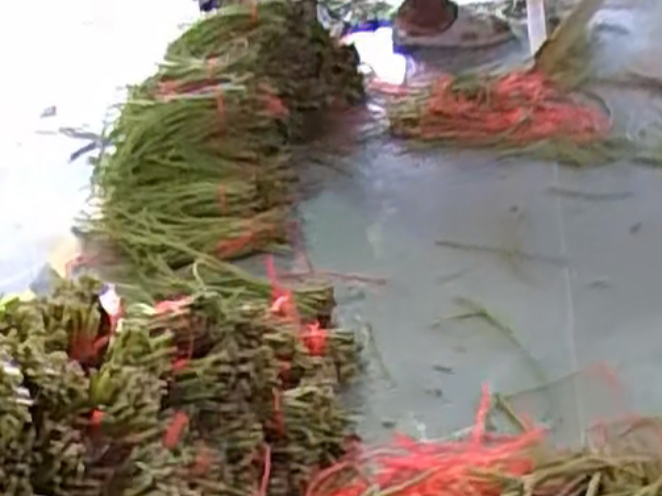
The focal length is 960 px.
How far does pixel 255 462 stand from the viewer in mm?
911

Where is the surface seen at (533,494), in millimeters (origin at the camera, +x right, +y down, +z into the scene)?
(197, 240, 934)

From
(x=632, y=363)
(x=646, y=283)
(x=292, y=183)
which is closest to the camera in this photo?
(x=632, y=363)

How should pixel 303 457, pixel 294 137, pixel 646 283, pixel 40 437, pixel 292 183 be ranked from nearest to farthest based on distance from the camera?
pixel 40 437 < pixel 303 457 < pixel 646 283 < pixel 292 183 < pixel 294 137

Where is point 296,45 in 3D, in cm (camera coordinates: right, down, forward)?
(-6.1, -35.6, 171.5)

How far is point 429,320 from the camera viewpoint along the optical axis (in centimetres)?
130.6

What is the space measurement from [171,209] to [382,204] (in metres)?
0.358

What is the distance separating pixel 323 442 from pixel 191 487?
208 millimetres

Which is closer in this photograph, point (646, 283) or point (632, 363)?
point (632, 363)

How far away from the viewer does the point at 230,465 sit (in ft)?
2.865

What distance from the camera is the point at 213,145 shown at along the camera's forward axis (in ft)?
4.763

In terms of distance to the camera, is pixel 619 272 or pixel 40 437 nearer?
pixel 40 437

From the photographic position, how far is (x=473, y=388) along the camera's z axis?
1.128m

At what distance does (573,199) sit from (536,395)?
0.481 meters

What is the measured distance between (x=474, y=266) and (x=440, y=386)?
258 mm

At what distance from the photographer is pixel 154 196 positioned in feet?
4.619

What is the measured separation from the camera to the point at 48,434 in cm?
78.1

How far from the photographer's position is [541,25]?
206.9 centimetres

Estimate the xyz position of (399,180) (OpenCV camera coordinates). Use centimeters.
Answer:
(11.2, -11.0, 159.5)

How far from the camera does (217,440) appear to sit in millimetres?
907

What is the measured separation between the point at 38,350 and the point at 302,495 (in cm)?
30.7

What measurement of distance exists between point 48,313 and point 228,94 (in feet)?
2.061

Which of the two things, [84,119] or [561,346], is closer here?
[561,346]
